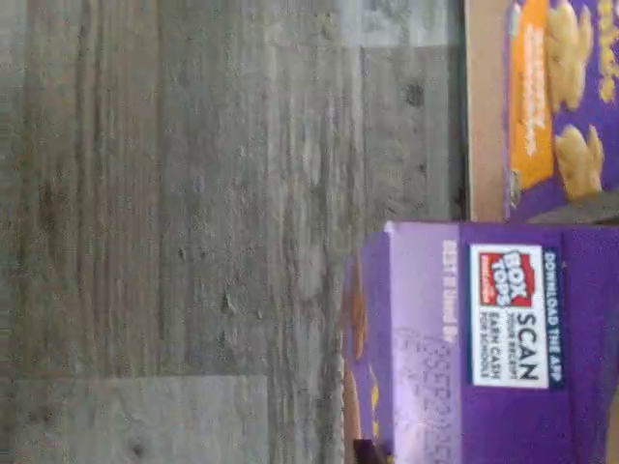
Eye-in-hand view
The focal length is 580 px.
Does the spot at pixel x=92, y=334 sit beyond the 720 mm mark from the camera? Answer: no
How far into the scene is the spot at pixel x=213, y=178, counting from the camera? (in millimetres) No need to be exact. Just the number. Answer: 443
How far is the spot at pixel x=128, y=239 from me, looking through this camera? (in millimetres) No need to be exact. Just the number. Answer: 439
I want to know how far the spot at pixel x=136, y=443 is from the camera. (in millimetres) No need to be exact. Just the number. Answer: 426
